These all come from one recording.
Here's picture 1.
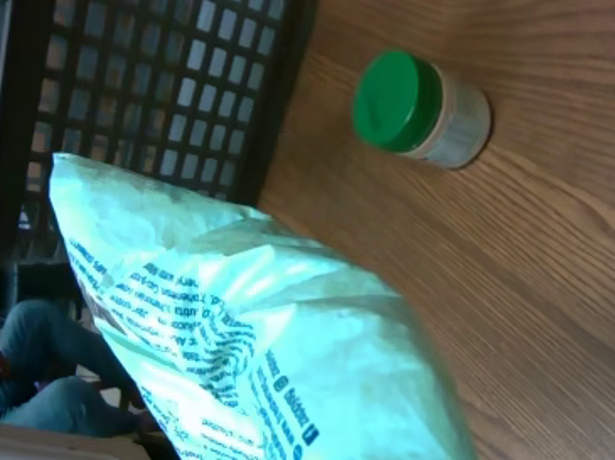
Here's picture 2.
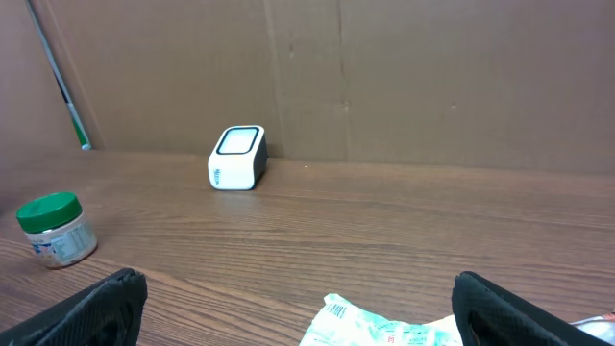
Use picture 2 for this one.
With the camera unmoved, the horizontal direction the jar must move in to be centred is right.
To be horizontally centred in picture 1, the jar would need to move left.
